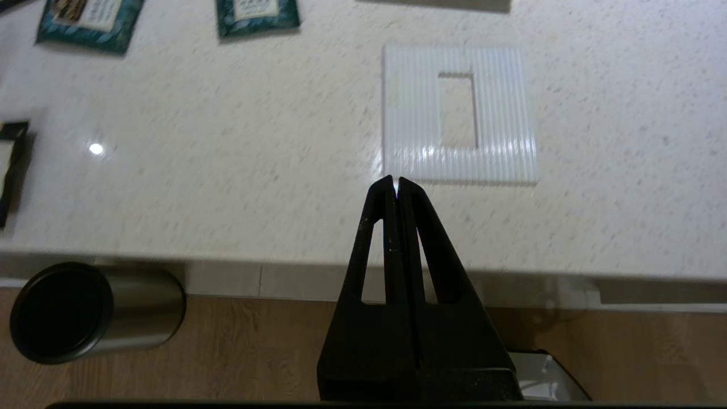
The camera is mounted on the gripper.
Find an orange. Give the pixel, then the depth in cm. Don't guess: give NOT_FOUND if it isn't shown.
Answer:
NOT_FOUND
how far apart the point at (x=58, y=252) and the rectangular cutout near (x=459, y=113)
[cm] A rough figure will do. Just the number. Don't guess: give NOT_FOUND if it isn't shown.
Answer:
32
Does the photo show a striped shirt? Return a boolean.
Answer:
False
I'd like to know which is nearer the camera: the point at (x=342, y=59) or the point at (x=287, y=332).
Answer:
point at (x=342, y=59)
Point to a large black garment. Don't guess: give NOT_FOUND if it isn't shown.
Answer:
NOT_FOUND
